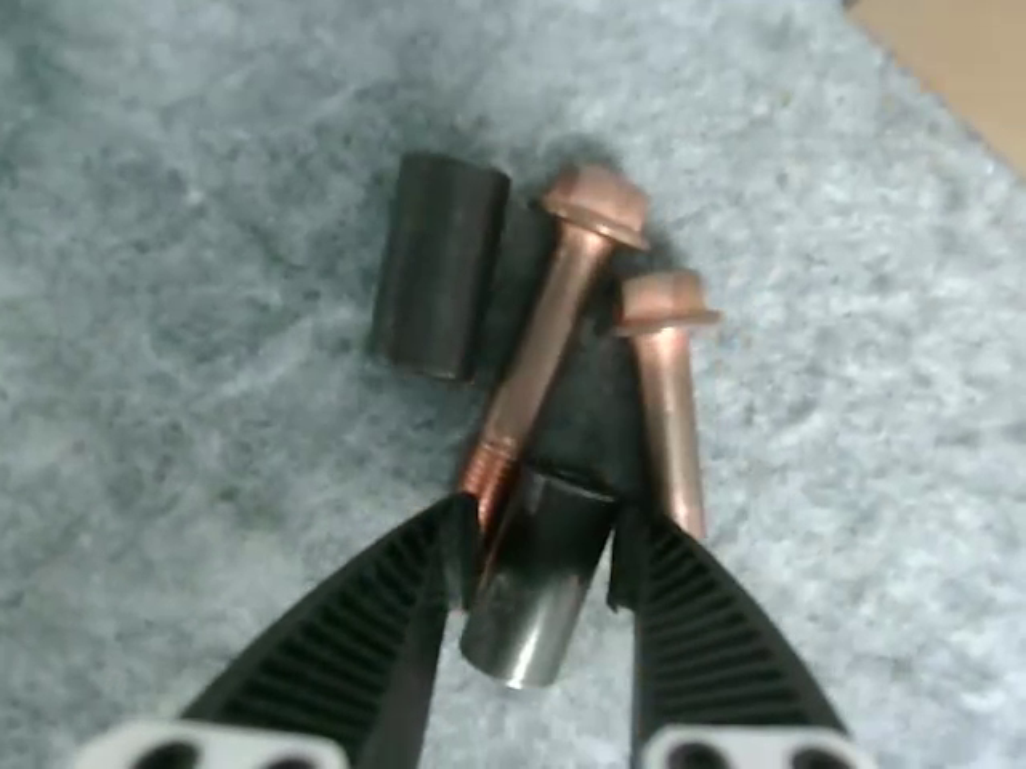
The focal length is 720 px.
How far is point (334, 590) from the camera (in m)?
0.093
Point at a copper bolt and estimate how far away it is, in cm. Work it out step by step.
Pixel: (664, 308)
Opposite edges: (657, 484), (672, 272)
Span in pixels = √((672 − 657)² + (484 − 272)²) = 213 px
True span ≈ 3.5 cm
Depth = focal length × true span / span in pixels = 720 × 3.5 / 213 = 11.8 cm
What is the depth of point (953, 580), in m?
0.125
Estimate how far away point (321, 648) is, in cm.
8.6
